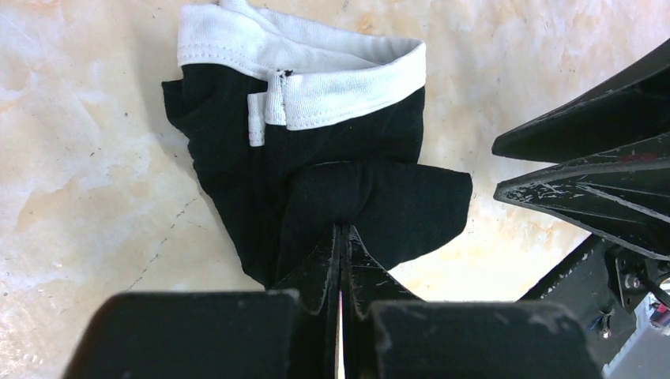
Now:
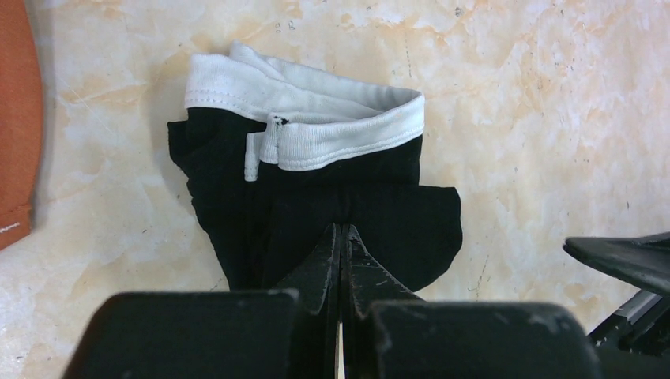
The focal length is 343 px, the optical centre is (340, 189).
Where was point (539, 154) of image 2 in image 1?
[522, 63]
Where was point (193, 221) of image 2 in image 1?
[148, 142]
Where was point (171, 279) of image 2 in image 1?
[131, 206]
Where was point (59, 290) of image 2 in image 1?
[2, 221]
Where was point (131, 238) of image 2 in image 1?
[78, 163]
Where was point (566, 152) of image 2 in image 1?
[551, 62]
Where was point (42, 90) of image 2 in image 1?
out of view
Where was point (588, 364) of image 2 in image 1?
on the gripper
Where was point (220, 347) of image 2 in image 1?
on the gripper
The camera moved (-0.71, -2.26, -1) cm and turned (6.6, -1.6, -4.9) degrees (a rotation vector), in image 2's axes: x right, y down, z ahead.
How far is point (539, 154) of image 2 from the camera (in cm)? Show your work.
In image 1: (522, 63)
Lens distortion: small
Corrected for the turn = (522, 63) rotated by (-6.6, 1.6, 4.9) degrees = (537, 120)
Shift in y = 120 - 154 = -34 px
Pixels from centre = 120 - 189 = -69 px
Depth = (focal length * move down - pixels from centre * move ahead) / shift = (343 * (-2.26) - (-69) * (-1)) / (-34) = (-775.18 - 69) / (-34) = -844.18 / (-34) = 24.8 cm
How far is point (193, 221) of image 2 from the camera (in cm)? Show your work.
In image 1: (148, 142)
Lens distortion: small
Corrected for the turn = (148, 142) rotated by (-6.6, 1.6, 4.9) degrees = (165, 167)
Shift in y = 167 - 221 = -54 px
Pixels from centre = 167 - 189 = -22 px
Depth = (focal length * move down - pixels from centre * move ahead) / shift = (343 * (-2.26) - (-22) * (-1)) / (-54) = (-775.18 - 22) / (-54) = -797.18 / (-54) = 14.8 cm
